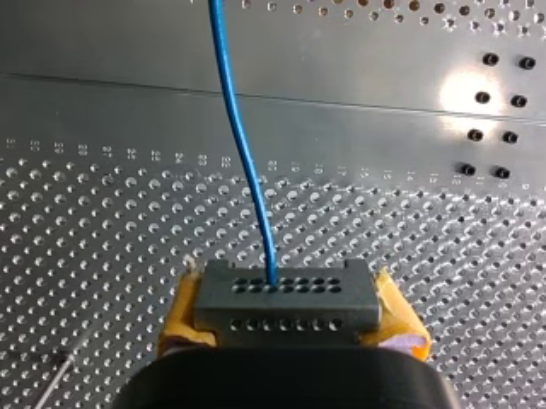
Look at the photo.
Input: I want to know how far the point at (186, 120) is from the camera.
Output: As far as I can tell, the point at (186, 120) is 16.9 in from the camera.
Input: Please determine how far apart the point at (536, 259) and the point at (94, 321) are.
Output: The distance of the point at (536, 259) from the point at (94, 321) is about 16.2 in.
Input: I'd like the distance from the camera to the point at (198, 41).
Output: Looking through the camera, the point at (198, 41) is about 16.2 in away.
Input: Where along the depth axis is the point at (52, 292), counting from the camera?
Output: The point at (52, 292) has a depth from the camera of 18.8 in.
